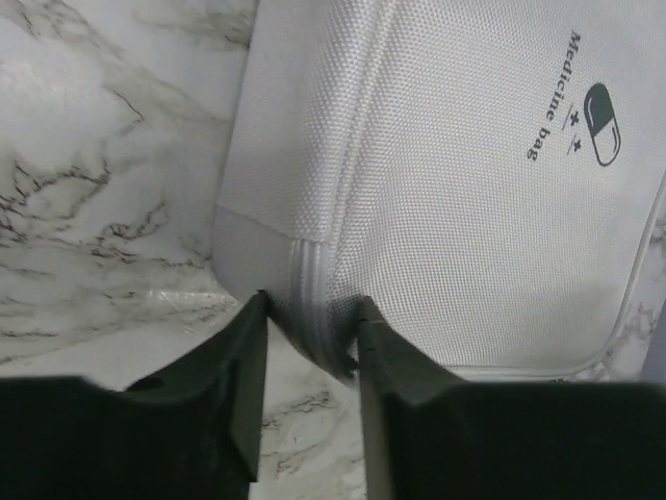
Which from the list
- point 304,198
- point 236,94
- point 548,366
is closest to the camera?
point 304,198

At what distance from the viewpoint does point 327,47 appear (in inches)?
4.56

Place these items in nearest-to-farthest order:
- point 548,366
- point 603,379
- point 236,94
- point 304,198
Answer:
point 304,198 → point 236,94 → point 548,366 → point 603,379

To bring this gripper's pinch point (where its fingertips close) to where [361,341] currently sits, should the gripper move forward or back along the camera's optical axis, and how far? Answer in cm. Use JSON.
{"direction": "back", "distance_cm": 4.9}

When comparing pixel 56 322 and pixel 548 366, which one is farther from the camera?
pixel 548 366

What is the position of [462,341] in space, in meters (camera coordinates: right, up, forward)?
(0.053, -0.036, 0.170)

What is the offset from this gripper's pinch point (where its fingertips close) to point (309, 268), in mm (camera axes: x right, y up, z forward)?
(-1, 15, -28)

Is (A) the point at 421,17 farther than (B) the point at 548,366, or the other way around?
(B) the point at 548,366

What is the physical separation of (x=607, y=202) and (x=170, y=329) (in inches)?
8.80

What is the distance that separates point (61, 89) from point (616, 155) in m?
0.24

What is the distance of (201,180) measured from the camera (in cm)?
18.4

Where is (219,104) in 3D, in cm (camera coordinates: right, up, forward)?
(-5.2, 6.7, 18.1)

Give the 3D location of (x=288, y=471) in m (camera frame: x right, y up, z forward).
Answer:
(-0.030, -0.136, 0.254)

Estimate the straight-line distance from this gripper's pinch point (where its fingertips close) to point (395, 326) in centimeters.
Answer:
2.9

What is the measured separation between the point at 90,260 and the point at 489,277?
0.541 ft

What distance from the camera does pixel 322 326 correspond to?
126mm

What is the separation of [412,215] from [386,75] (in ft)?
0.15

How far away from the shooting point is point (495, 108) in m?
0.15

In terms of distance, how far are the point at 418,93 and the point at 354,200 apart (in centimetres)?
4.1

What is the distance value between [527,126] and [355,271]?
9.3 centimetres

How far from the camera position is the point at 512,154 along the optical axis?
15.7 centimetres

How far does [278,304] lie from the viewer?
0.434 feet

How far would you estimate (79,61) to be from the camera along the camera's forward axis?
0.15 m

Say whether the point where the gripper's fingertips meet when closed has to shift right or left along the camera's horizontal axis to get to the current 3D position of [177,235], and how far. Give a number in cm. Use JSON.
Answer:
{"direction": "left", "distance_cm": 6.5}

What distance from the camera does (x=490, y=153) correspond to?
0.497 ft

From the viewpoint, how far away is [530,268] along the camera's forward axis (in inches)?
7.12

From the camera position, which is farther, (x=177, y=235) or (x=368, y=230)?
(x=177, y=235)
